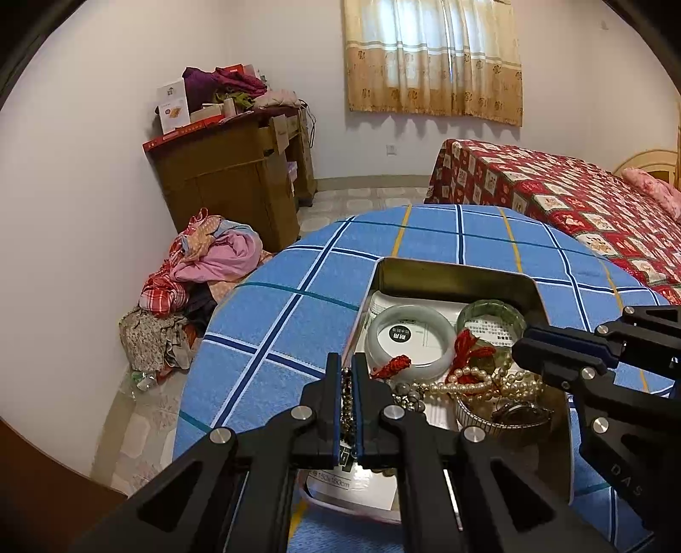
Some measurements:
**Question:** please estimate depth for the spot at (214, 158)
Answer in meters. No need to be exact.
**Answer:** approximately 0.92 meters

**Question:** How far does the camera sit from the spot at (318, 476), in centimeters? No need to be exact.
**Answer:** approximately 13 centimeters

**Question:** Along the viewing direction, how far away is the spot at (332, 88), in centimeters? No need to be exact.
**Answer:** approximately 158 centimeters

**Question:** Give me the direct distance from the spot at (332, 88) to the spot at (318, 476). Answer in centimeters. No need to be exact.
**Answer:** approximately 224 centimeters

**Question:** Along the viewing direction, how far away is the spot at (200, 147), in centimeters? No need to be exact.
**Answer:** approximately 88 centimeters

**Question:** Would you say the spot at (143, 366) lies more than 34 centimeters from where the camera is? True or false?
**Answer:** true

